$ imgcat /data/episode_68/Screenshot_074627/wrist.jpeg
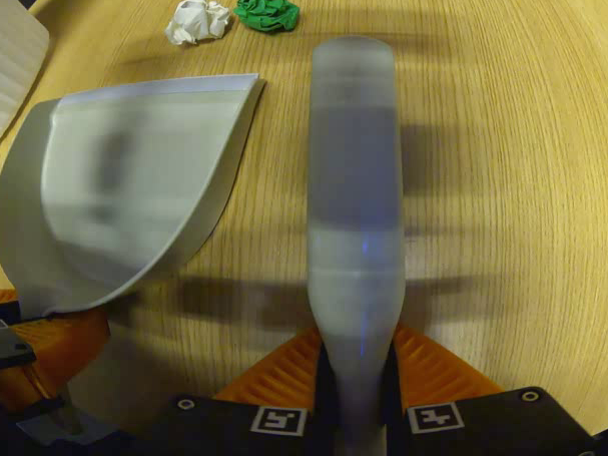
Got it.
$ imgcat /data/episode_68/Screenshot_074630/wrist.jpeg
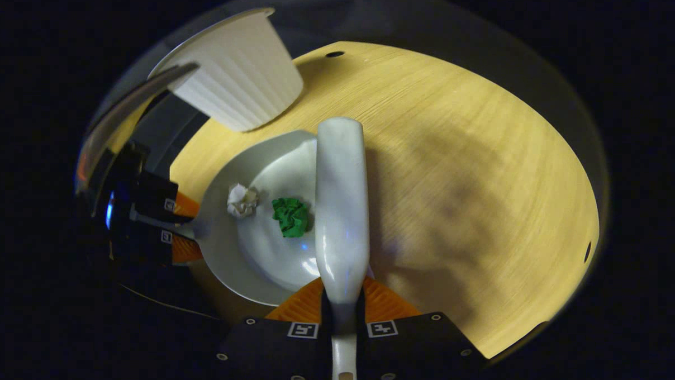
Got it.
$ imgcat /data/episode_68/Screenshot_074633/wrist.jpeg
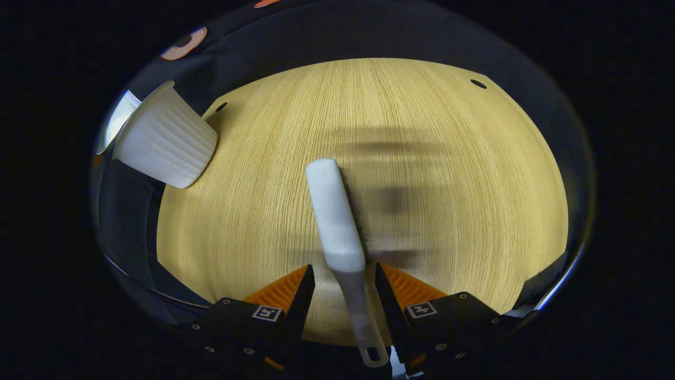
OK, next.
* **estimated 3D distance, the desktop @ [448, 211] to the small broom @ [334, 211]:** 14 cm
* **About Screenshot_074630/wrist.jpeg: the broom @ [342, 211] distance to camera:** 12 cm
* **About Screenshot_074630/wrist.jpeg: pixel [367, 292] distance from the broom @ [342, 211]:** 7 cm
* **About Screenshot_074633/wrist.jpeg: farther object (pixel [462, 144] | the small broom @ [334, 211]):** Pixel [462, 144]
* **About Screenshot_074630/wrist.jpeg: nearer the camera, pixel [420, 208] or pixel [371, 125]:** Pixel [420, 208]
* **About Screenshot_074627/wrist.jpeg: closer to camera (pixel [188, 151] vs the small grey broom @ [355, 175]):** The small grey broom @ [355, 175]
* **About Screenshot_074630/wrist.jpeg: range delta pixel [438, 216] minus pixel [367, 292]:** 5 cm
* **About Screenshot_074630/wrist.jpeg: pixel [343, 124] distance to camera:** 13 cm
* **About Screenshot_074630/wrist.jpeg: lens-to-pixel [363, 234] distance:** 12 cm
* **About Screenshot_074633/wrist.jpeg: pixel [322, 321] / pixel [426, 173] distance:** 26 cm
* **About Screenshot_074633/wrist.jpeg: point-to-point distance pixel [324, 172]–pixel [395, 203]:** 9 cm
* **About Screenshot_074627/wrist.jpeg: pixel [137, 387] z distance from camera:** 17 cm
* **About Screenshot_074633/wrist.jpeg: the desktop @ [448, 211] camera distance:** 18 cm
